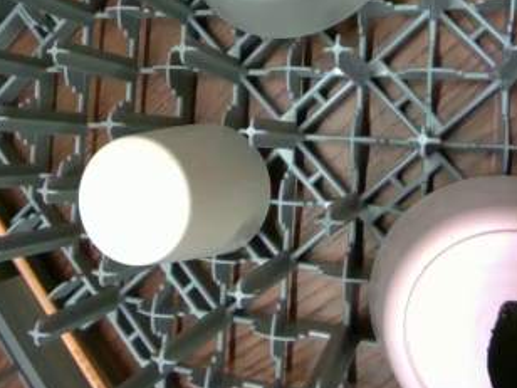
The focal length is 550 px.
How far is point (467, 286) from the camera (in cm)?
20.6
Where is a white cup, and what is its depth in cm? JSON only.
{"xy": [175, 182], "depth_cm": 23.1}
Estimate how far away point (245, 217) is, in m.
0.277
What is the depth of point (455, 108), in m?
0.293
